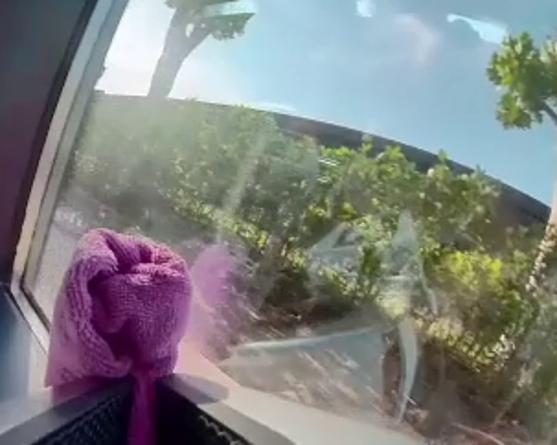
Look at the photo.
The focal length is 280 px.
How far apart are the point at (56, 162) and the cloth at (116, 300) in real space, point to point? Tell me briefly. My estimate is 0.177 m.
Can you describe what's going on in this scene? A gripper holds a bundled piece of fabric up against a window, which has streaks and smudges on it. Beyond the glass there are leafy bushes, a couple of trees and a bright sky.
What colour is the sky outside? Light blue with some white
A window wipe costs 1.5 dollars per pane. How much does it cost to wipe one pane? It costs 1.5 dollars per pane.
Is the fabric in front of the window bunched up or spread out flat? It is bunched up.
